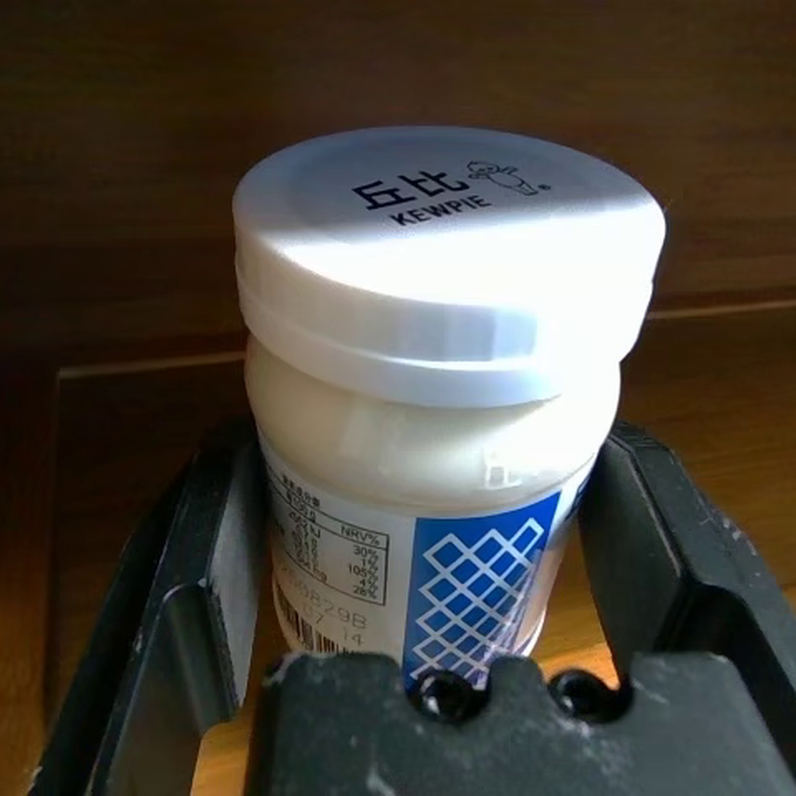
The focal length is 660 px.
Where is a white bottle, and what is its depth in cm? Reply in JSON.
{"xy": [446, 281], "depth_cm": 6.3}
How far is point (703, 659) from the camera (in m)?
0.06
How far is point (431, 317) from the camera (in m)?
0.06
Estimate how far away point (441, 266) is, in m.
0.07
